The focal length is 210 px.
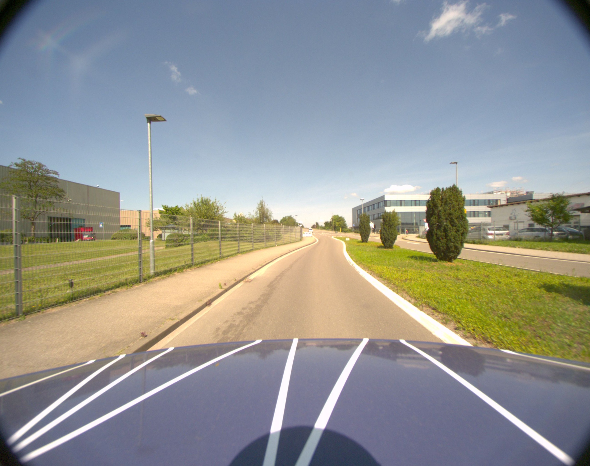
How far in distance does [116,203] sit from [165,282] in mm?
61548

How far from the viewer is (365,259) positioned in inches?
447

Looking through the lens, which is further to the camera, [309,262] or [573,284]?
[309,262]

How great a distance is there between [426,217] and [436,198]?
0.90 metres

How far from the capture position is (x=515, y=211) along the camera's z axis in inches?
1474

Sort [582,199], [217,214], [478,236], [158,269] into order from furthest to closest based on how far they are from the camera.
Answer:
[582,199] > [217,214] > [478,236] > [158,269]

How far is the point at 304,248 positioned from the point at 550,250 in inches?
649

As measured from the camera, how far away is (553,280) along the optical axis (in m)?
6.19

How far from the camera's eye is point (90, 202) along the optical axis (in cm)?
4519

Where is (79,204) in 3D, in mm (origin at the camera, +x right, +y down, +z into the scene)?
(-44875, -6360, 42979)

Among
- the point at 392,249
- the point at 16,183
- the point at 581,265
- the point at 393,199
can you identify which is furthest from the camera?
the point at 393,199

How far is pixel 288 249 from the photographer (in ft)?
59.7

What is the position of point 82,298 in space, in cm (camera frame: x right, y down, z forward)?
(-473, 141, 460)

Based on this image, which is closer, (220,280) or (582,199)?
(220,280)

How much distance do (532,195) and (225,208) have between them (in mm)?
110931

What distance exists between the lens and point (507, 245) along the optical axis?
1530 cm

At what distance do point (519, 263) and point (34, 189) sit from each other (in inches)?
2222

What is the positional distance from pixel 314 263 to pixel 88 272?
891 centimetres

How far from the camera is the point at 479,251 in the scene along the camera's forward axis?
14.2 m

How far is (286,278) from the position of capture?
7.68 metres

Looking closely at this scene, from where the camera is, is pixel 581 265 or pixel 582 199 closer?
pixel 581 265

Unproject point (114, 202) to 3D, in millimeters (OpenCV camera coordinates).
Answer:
(-44945, -8143, 51174)

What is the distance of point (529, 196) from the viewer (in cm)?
7807
